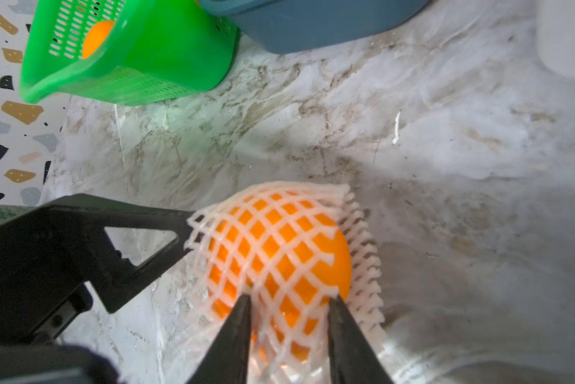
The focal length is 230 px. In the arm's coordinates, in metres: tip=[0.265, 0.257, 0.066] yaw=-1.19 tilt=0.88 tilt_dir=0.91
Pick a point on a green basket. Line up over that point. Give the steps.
Green basket: pixel (163, 56)
Where the gripper would land: (291, 307)
Error right in the picture ≈ -0.103 m
Error up in the picture ≈ 0.146 m
Picture right, in the arm's axes = (cos(yaw), sin(yaw)) = (cos(-1.19), sin(-1.19)) = (0.372, -0.928)
Picture up, in the arm's axes = (-sin(yaw), cos(yaw)) = (0.928, 0.372)
Move = error right × picture right + error up × picture up = -0.103 × (0.372, -0.928) + 0.146 × (0.928, 0.372) = (0.097, 0.150) m
New position = tip + move = (0.265, 0.257) + (0.097, 0.150) = (0.362, 0.407) m
Length of the move = √(0.097² + 0.150²) = 0.179 m
Already lined up (within 0.02 m)? 0.179 ≥ 0.02, so no
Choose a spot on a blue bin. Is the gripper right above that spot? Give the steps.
Blue bin: pixel (330, 5)
Where the gripper would land: (291, 307)
Error right in the picture ≈ 0.019 m
Error up in the picture ≈ 0.141 m
Picture right, in the arm's axes = (cos(yaw), sin(yaw)) = (cos(-1.19), sin(-1.19)) = (0.372, -0.928)
Picture up, in the arm's axes = (-sin(yaw), cos(yaw)) = (0.928, 0.372)
Move = error right × picture right + error up × picture up = 0.019 × (0.372, -0.928) + 0.141 × (0.928, 0.372) = (0.138, 0.035) m
New position = tip + move = (0.265, 0.257) + (0.138, 0.035) = (0.403, 0.292) m
Length of the move = √(0.138² + 0.035²) = 0.142 m
Lined up (within 0.02 m)? 0.142 ≥ 0.02, so no
